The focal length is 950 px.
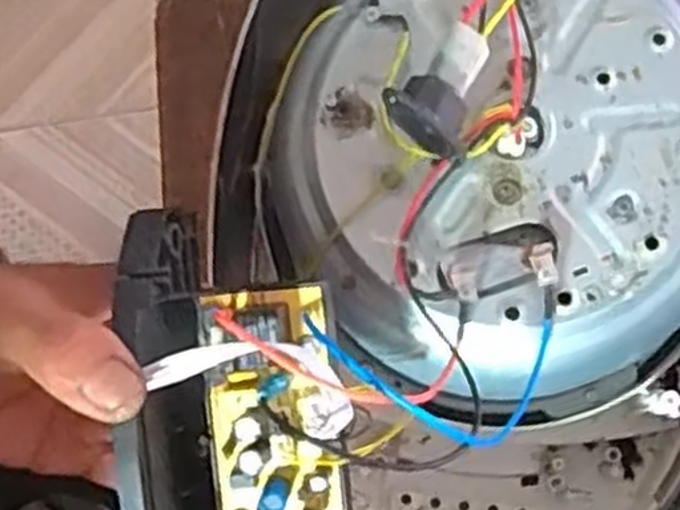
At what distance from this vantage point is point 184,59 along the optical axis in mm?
616

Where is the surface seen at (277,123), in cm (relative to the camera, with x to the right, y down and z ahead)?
(-2.7, -5.9, 43.1)

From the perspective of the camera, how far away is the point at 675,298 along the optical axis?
0.40 m

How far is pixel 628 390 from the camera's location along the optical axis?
0.46m

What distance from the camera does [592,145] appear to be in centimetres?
39.9

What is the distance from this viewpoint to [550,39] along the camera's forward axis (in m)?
0.41

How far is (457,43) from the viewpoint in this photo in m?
0.37

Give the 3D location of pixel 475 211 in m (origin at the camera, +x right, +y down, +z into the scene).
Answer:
(0.059, -0.019, 0.399)

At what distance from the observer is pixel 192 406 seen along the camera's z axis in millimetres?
336

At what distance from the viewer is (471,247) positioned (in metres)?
0.40

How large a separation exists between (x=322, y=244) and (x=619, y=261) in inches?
5.00

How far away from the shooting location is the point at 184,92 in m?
0.62

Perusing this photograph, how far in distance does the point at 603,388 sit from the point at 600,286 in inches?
4.27

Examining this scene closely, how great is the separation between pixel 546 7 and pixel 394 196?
0.355ft

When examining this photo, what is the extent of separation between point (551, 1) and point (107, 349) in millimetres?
244

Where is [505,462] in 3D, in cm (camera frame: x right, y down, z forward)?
(9.1, 11.3, 50.9)
